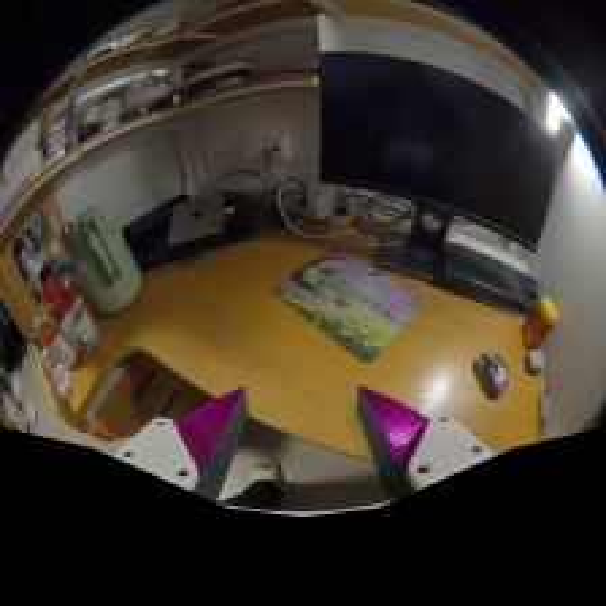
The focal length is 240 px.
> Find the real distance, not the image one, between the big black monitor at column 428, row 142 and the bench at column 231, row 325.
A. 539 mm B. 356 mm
A
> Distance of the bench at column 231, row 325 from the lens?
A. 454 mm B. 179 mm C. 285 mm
A
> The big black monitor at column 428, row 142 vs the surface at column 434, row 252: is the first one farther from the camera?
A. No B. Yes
A
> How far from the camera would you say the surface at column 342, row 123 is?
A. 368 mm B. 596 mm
A
